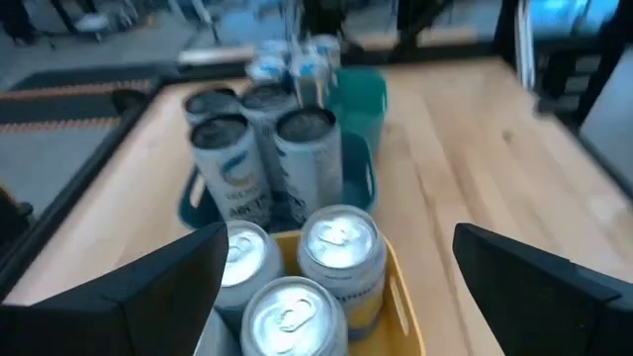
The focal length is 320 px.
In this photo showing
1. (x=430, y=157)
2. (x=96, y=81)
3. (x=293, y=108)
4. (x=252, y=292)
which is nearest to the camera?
(x=252, y=292)

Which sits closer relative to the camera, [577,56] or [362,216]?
[362,216]

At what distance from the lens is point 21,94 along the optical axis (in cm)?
275.3

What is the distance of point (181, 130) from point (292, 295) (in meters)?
0.451

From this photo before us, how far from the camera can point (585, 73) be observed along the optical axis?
666 millimetres

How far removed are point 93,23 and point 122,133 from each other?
386.4 centimetres

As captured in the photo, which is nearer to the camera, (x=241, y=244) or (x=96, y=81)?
(x=241, y=244)

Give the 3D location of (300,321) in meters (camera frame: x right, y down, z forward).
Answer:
(-0.011, 0.082, 0.186)

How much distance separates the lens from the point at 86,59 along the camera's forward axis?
3.077 metres

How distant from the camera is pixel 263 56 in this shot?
1.366ft

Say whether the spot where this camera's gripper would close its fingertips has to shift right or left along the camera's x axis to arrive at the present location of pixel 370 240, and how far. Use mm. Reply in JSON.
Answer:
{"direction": "right", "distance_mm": 25}

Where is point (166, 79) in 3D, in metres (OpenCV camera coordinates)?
(-0.336, -0.224, 0.702)

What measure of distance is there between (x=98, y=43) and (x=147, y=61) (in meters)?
1.052

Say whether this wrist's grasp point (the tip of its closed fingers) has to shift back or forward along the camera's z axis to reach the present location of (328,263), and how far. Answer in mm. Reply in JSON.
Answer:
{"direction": "forward", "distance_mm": 101}

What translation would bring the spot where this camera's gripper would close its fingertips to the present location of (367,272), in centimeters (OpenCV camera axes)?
(2.2, 4.2, 10.5)

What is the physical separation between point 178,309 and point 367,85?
48.3 cm

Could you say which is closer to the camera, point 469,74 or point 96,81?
point 469,74

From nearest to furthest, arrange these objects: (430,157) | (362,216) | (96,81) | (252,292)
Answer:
1. (252,292)
2. (362,216)
3. (430,157)
4. (96,81)

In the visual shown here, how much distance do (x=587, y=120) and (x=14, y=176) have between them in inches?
106.72

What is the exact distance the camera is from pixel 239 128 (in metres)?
0.272

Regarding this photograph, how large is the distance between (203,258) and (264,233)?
15.0 cm

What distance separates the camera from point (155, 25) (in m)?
3.545

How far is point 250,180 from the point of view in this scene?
291mm

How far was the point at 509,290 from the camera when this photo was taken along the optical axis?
85mm

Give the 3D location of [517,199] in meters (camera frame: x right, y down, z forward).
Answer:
(0.233, 0.021, 0.374)

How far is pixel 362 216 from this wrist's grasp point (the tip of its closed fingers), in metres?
0.128

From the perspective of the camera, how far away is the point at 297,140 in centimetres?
25.4
